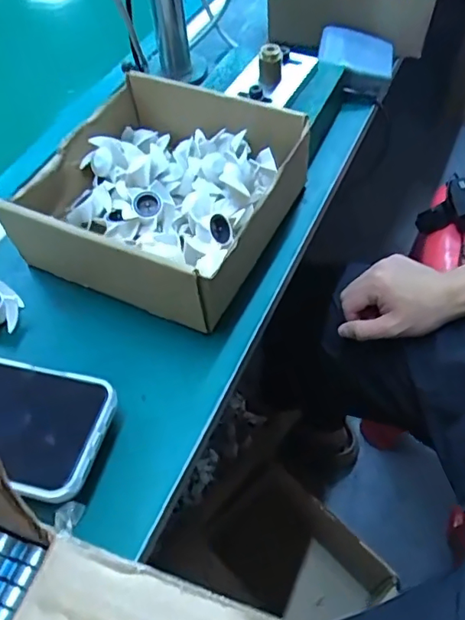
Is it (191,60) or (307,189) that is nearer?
(307,189)

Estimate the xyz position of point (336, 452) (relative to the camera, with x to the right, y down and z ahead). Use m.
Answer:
(0.204, 0.283, 1.036)

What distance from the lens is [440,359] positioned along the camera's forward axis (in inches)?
21.09

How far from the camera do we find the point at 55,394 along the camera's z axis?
0.357 metres

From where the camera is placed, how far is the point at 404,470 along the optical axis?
1.016 m

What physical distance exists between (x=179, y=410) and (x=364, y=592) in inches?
28.08

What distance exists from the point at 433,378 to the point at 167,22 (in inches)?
16.97

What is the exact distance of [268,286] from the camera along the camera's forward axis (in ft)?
1.440

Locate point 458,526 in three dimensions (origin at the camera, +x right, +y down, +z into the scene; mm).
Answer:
(420, 402, 964)

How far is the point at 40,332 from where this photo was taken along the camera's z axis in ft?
1.426

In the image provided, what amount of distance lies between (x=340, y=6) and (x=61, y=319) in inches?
18.89

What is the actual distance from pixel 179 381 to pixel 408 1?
50.1cm

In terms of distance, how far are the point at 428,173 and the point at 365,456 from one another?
37.31 inches

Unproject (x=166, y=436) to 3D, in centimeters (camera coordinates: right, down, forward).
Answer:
(-4.6, 8.8, 36.7)

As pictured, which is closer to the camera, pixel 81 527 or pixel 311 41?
pixel 81 527

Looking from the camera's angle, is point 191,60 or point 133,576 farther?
point 191,60

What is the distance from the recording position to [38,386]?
0.362 metres

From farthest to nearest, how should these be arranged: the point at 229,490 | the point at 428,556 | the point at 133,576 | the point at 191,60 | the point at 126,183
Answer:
1. the point at 428,556
2. the point at 229,490
3. the point at 191,60
4. the point at 126,183
5. the point at 133,576

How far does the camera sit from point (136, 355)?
41.1cm

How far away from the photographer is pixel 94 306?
1.458ft

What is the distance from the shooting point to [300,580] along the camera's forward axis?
0.916 metres

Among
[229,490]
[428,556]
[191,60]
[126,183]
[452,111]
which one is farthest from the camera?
[452,111]

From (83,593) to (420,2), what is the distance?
0.643 metres
